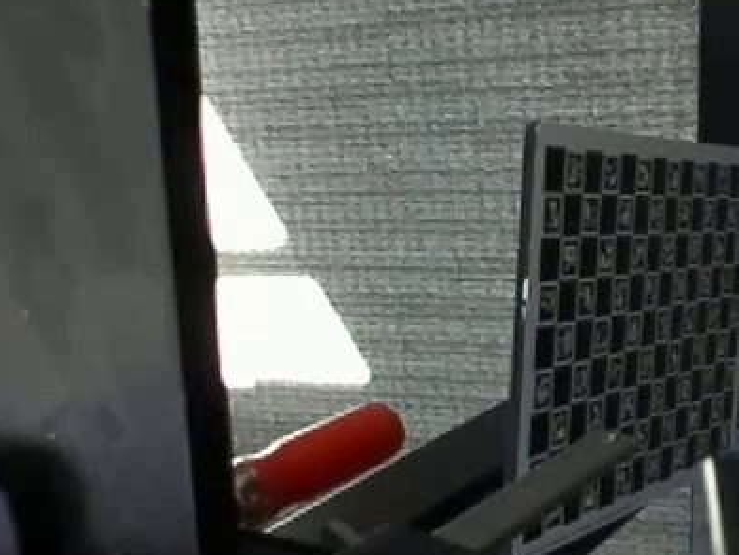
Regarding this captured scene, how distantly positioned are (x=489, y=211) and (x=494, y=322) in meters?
0.091

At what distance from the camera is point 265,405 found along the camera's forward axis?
1.307 metres

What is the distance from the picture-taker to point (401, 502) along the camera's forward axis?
1.676ft

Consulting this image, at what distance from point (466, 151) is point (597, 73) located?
0.444 ft

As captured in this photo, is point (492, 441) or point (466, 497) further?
point (492, 441)

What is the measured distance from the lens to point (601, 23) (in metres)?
1.034

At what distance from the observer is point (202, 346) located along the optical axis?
33.9cm

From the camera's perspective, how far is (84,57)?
0.333 m

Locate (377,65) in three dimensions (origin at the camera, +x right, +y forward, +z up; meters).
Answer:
(0.010, 1.166, 0.170)

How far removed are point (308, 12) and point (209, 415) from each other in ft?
2.903

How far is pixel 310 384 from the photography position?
4.170ft

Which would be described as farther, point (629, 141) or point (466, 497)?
point (629, 141)

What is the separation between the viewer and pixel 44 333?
35.7 centimetres

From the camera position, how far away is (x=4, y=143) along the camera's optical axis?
0.352 metres

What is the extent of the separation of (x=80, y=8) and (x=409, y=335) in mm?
880

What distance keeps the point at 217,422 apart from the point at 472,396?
838mm

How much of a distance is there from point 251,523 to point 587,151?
0.292m

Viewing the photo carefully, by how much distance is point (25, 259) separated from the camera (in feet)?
1.166

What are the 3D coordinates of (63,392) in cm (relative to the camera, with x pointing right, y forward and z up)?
(-7.2, 35.8, -2.9)

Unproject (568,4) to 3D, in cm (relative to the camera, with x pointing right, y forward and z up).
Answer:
(14.9, 104.9, 20.3)
